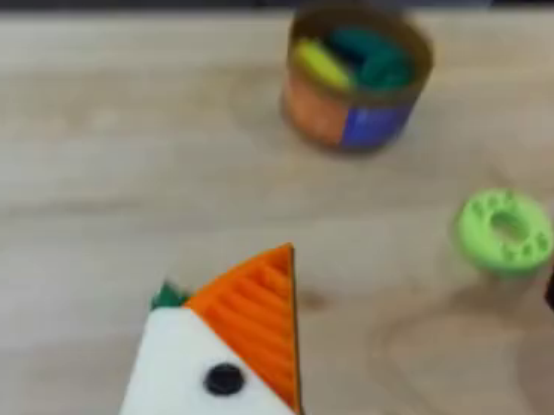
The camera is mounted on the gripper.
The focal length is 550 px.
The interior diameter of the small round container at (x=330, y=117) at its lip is 12.7 centimetres.
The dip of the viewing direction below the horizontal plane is 53 degrees.
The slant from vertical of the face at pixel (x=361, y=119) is 3 degrees.
